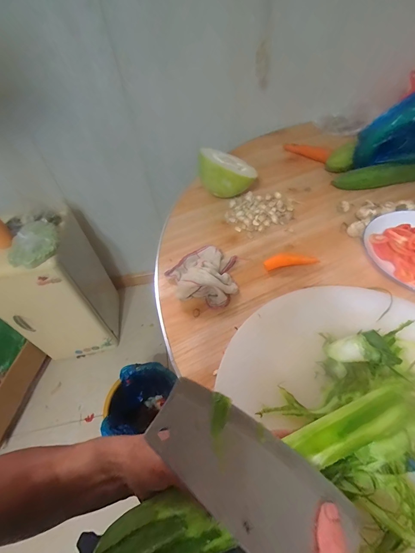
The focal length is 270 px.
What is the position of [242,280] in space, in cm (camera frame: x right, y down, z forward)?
(7.3, 0.8, 54.8)

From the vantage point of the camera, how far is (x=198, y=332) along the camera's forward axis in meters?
0.492

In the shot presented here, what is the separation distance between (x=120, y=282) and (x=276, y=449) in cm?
136.6

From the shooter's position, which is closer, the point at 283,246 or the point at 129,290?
the point at 283,246

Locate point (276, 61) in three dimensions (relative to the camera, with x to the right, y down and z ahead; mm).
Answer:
(233, -723, 895)

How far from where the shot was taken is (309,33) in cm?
85.5

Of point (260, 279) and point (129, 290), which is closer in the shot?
point (260, 279)

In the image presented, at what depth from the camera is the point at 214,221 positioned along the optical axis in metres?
0.682

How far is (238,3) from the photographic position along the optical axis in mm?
700

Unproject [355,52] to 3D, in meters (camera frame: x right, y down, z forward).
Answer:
(0.495, -0.749, 0.888)

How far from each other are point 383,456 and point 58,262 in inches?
52.80

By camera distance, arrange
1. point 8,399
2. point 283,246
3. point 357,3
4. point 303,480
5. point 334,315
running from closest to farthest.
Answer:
point 303,480
point 334,315
point 283,246
point 357,3
point 8,399

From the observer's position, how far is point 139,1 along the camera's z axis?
439 mm

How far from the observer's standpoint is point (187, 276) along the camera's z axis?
521 mm

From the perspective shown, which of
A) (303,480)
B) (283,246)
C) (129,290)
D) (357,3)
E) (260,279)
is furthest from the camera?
(129,290)

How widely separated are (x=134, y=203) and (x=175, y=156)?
25.9 cm

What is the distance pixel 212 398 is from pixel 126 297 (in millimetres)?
1365

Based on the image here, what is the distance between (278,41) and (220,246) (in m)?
0.750

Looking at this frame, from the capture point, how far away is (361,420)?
0.796 feet

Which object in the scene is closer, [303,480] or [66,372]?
[303,480]

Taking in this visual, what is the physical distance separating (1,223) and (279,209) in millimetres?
884

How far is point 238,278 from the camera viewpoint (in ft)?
1.803

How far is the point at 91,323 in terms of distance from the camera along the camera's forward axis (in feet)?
3.649
